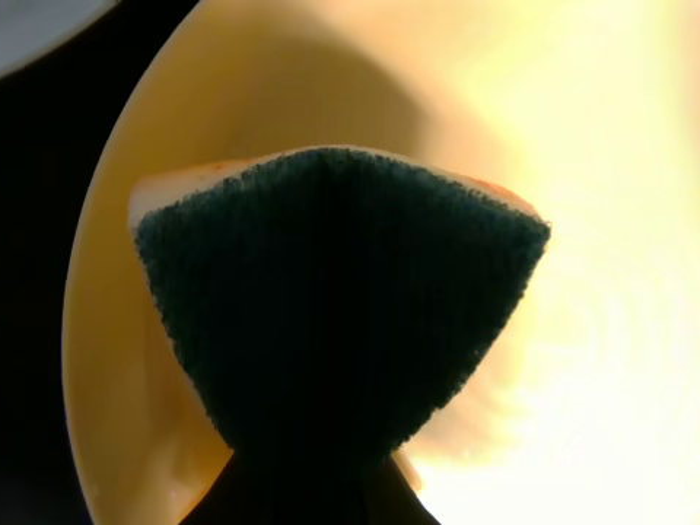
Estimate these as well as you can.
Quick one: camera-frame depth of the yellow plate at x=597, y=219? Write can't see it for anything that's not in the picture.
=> 4.4 in
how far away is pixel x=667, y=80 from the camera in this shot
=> 4.2 in
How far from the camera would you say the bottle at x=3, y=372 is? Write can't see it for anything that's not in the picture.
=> can't see it
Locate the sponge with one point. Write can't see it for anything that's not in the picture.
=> x=334, y=292
